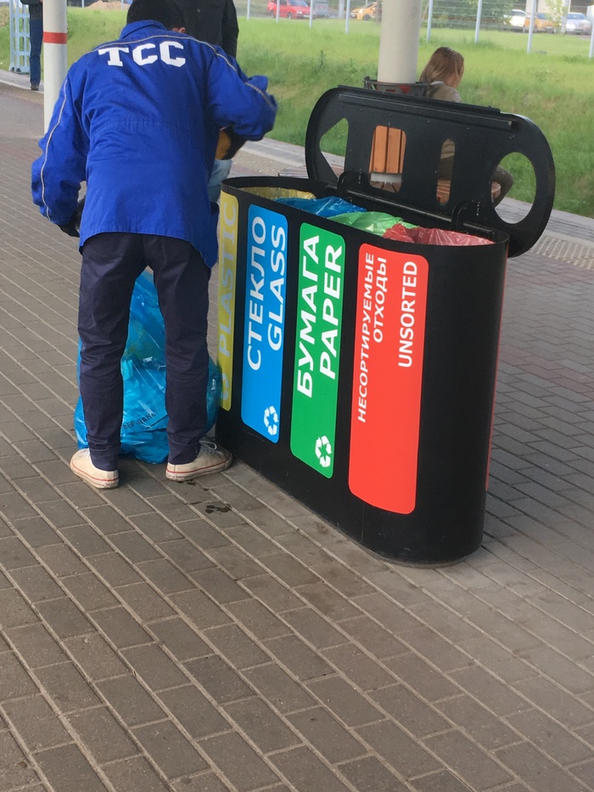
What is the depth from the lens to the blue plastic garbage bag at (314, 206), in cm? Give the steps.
Edges: (275, 199), (365, 211)
Actual span across the line of sight: about 36.3 cm
Span in the image = sqrt((365 - 275)^2 + (211 - 199)^2) = 91 px
Focal length: about 1070 px
Distance = focal length * actual span / span in the image = 1070 * 36.3 / 91 = 426.8 cm
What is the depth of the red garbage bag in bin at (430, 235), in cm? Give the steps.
Edges: (385, 230), (492, 243)
Actual span across the line of sight: about 38.3 cm
Span in the image = sqrt((492 - 385)^2 + (243 - 230)^2) = 108 px
Distance = focal length * actual span / span in the image = 1070 * 38.3 / 108 = 379.5 cm
